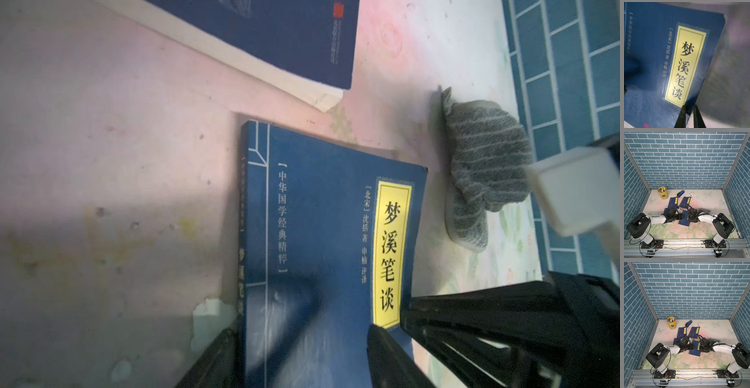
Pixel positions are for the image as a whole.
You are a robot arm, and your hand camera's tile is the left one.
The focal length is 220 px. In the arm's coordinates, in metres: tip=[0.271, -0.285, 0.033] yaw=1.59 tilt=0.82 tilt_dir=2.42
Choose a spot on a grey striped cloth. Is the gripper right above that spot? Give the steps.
Grey striped cloth: pixel (483, 168)
Spot straight below the gripper: (296, 326)
Error right in the picture ≈ 0.198 m
Error up in the picture ≈ 0.094 m
Picture right, in the arm's axes = (cos(yaw), sin(yaw)) = (cos(1.59), sin(1.59)) = (-0.019, 1.000)
Picture up, in the arm's axes = (-sin(yaw), cos(yaw)) = (-1.000, -0.019)
Move = error right · picture right + error up · picture up = 0.198 · (-0.019, 1.000) + 0.094 · (-1.000, -0.019) = (-0.098, 0.196) m
Goal = tip + move = (0.271, -0.285) + (-0.098, 0.196) = (0.173, -0.089) m
Distance to move = √((-0.098)² + 0.196²) = 0.219 m
Lined up (within 0.02 m)? 0.219 ≥ 0.02, so no
